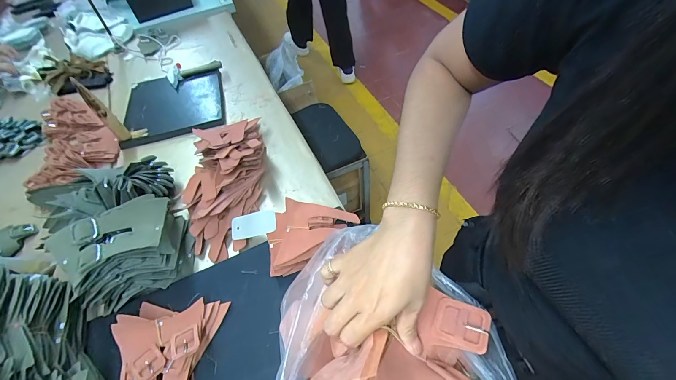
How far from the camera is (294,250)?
24.10 inches

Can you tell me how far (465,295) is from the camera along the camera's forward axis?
33.9 cm

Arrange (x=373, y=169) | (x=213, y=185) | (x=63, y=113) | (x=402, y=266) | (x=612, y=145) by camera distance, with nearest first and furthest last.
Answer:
(x=612, y=145)
(x=402, y=266)
(x=213, y=185)
(x=63, y=113)
(x=373, y=169)

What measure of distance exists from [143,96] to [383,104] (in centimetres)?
140.7

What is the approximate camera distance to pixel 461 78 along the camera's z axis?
336mm

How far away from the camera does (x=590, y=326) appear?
0.685 feet

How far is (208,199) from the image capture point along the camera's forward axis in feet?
2.432

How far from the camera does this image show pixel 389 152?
180.0 centimetres

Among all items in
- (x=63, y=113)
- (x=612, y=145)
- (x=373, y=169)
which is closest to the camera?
(x=612, y=145)

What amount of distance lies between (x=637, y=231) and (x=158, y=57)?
1.430 meters

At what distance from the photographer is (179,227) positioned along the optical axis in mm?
706

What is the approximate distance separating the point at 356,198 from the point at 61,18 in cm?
143.5

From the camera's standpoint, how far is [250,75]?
109.1cm

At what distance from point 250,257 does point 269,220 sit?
85mm

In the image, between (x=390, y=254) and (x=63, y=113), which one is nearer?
(x=390, y=254)

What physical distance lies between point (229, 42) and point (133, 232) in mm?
941

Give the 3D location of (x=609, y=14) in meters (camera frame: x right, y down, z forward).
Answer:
(0.144, -0.093, 0.168)

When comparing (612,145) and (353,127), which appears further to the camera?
(353,127)

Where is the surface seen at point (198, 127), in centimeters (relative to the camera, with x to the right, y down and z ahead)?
(-40.8, -18.4, 93.4)

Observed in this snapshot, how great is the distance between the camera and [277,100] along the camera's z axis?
1.014 metres

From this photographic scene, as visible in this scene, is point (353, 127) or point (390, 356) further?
point (353, 127)

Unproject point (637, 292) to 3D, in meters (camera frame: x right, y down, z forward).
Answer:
(0.168, 0.058, 0.179)

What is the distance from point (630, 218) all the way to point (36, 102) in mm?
1586
